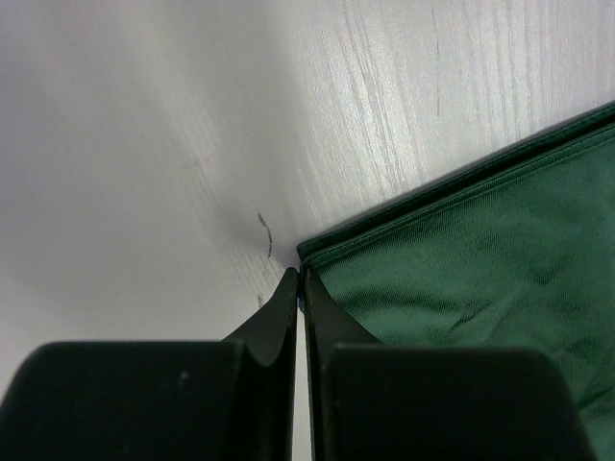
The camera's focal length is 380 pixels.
[INFO] the spot at (517,217) vs the spot at (571,313) farther: The spot at (571,313).
[INFO] nearer the camera, the spot at (528,60) or the spot at (553,300): The spot at (528,60).
[INFO] lens-to-spot at (117,180) distance: 13.2 cm.
[INFO] spatial distance the spot at (517,217) to the spot at (50,134): 17.6 cm.
[INFO] the spot at (50,134) observed depth: 12.3 cm.
